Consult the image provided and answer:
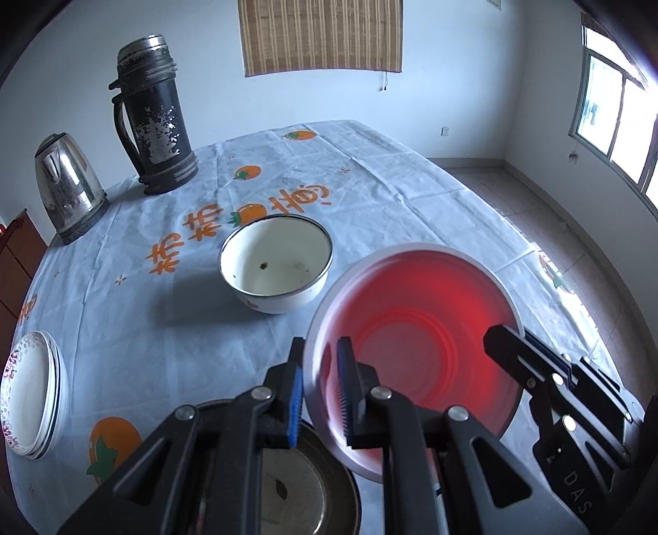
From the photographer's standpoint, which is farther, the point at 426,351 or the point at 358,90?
the point at 358,90

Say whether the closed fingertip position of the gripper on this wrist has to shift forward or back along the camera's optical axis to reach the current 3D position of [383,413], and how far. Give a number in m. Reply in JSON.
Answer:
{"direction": "back", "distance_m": 0.061}

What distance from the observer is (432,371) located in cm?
14.1

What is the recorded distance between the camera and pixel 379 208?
0.345m

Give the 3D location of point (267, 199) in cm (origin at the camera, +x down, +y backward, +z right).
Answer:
(-12.5, -36.2, -8.3)

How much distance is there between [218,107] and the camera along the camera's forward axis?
1.258 metres

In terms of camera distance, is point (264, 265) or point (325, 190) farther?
point (325, 190)

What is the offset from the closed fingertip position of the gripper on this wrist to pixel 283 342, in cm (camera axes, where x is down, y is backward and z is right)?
(1.9, -8.7, -3.3)

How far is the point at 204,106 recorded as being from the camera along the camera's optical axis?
1211 mm

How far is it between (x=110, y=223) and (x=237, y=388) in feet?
1.472

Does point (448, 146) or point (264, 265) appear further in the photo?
point (448, 146)

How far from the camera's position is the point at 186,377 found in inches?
7.60

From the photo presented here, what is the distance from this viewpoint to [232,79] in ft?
3.762

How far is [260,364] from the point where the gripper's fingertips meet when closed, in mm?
97

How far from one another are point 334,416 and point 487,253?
302 mm

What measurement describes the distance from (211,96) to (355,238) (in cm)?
162.3

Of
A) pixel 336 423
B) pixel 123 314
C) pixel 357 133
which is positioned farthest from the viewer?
pixel 357 133

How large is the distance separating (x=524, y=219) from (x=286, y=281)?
243.6 cm

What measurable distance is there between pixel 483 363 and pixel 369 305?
0.079m

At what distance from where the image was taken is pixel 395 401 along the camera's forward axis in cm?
7.2

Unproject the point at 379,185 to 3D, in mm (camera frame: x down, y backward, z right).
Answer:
(-159, -386, 95)

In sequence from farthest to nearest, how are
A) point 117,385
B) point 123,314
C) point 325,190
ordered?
1. point 325,190
2. point 123,314
3. point 117,385

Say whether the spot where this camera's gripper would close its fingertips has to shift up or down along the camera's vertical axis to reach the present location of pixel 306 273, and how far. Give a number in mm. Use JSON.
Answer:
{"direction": "up", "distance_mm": 44}

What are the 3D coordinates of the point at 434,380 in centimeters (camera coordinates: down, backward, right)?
(6.3, -13.9, 7.1)

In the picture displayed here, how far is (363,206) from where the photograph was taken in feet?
1.134

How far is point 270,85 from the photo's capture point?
127.2cm

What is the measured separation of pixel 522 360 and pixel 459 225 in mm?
287
